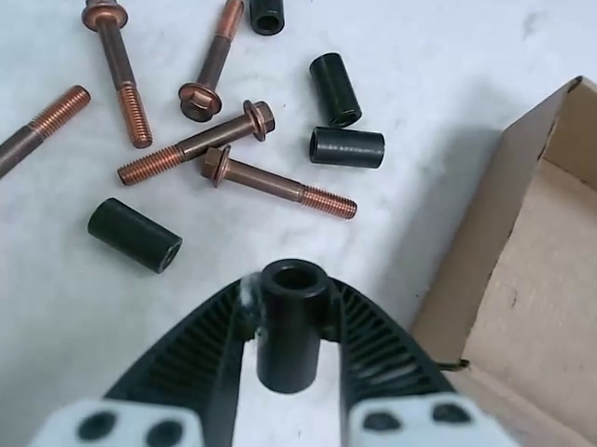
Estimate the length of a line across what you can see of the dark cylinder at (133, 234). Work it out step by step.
Actual size ~ 1.7 cm
Edge pixels: (123, 252), (144, 217)
Apparent size = sqrt((144 - 123)**2 + (252 - 217)**2) = 41 px
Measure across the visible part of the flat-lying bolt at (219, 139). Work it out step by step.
Actual size ~ 6.9 cm
Edge pixels: (143, 180), (270, 112)
Apparent size = sqrt((270 - 143)**2 + (180 - 112)**2) = 144 px
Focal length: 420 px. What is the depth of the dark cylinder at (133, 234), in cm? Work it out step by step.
Distance = focal length * actual size / apparent size = 420 * 1.7 / 41 = 17.4 cm
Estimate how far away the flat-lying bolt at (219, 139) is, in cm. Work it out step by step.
Distance = focal length * actual size / apparent size = 420 * 6.9 / 144 = 20.1 cm
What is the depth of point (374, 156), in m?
0.213
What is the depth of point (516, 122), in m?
0.237
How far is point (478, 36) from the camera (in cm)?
26.5
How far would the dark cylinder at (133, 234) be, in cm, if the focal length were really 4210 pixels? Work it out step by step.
Distance = focal length * actual size / apparent size = 4210 * 1.7 / 41 = 174.6 cm
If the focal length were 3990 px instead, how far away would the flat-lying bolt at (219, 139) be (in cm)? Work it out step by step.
Distance = focal length * actual size / apparent size = 3990 * 6.9 / 144 = 191.2 cm
